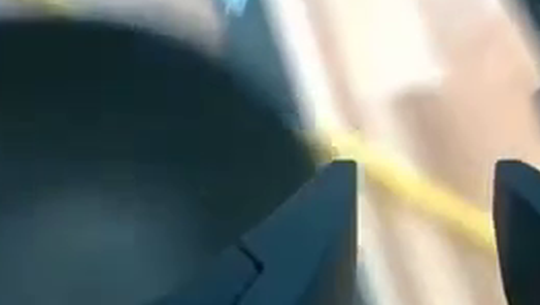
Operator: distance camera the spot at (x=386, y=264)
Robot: The camera is 23.5 centimetres from the spot at (x=386, y=264).
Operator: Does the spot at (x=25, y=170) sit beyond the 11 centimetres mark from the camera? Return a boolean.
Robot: true
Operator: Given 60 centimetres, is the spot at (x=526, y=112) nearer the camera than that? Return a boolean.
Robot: true
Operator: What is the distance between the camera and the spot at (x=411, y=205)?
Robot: Roughly 24.9 centimetres.
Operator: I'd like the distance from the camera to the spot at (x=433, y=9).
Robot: Roughly 30.9 centimetres.
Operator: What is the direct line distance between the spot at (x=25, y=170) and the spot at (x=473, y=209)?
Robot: Looks like 15.6 centimetres.
